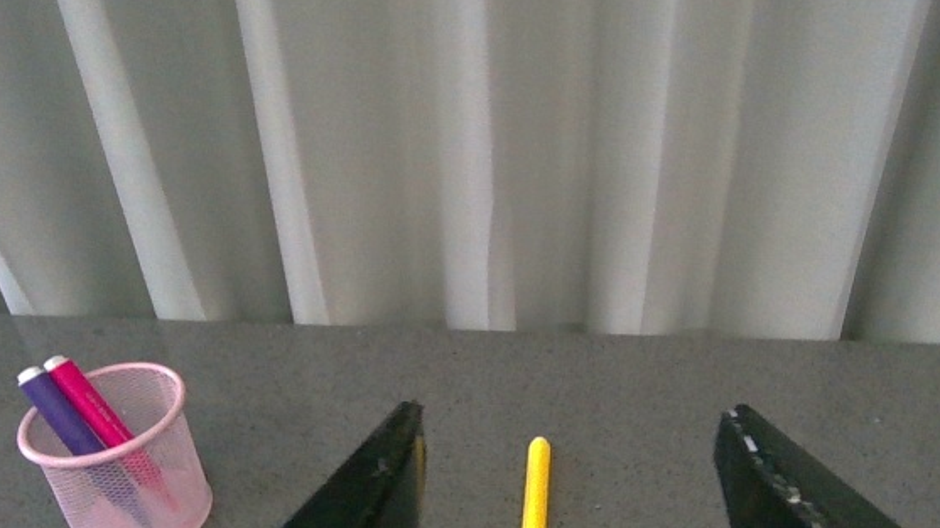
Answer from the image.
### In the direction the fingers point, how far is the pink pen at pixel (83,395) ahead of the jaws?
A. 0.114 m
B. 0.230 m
B.

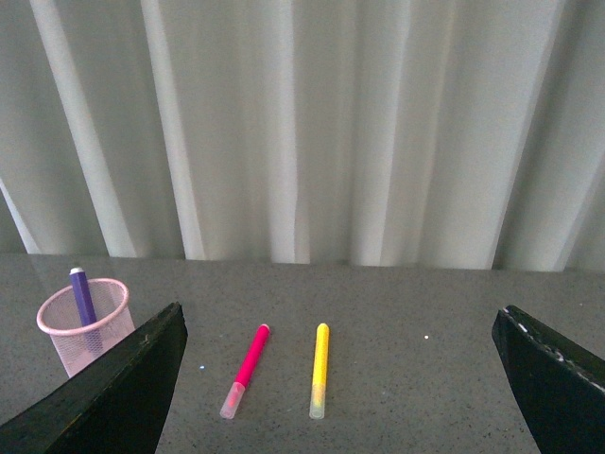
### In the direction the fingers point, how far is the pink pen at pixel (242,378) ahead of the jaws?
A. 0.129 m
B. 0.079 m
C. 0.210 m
C.

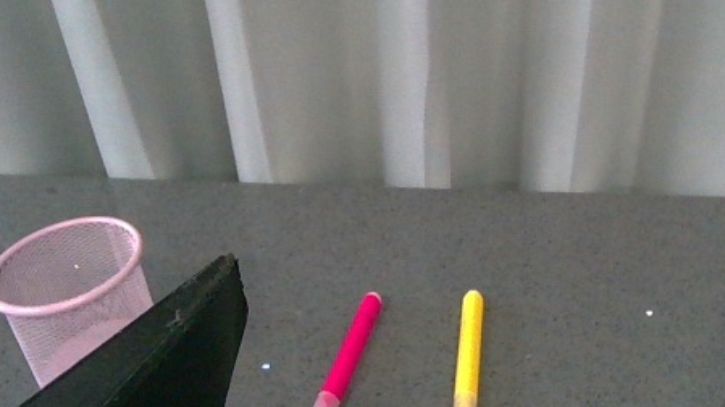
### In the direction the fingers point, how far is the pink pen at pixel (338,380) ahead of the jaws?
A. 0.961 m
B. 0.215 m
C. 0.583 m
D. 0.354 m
B.

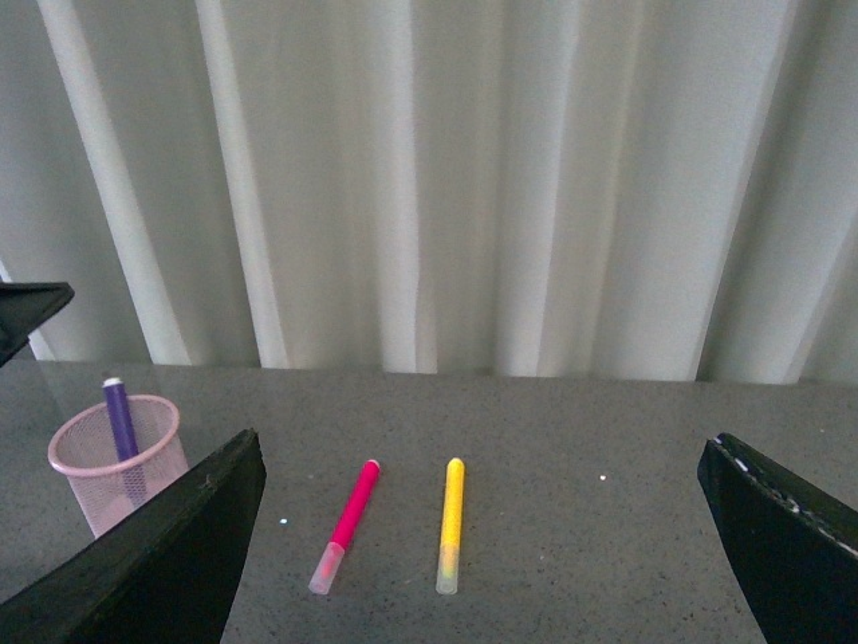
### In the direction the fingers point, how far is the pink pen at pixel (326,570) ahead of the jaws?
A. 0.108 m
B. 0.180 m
B.

